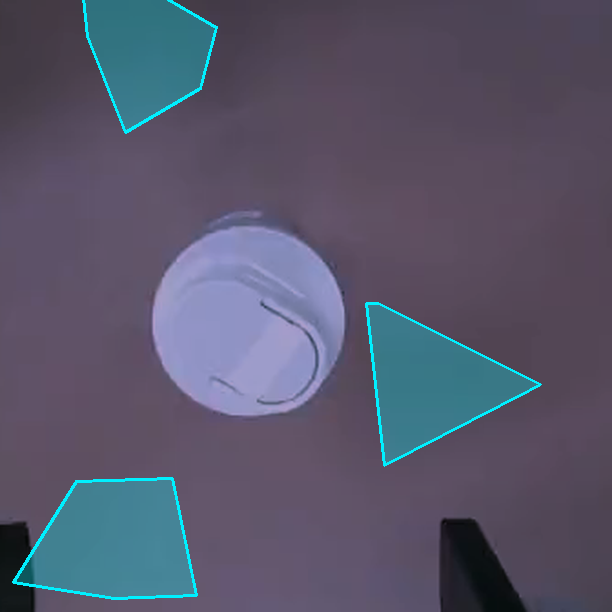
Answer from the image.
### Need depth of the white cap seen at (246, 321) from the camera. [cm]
around 18.6 centimetres

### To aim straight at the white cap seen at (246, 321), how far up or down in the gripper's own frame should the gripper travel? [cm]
up by 4.0 centimetres

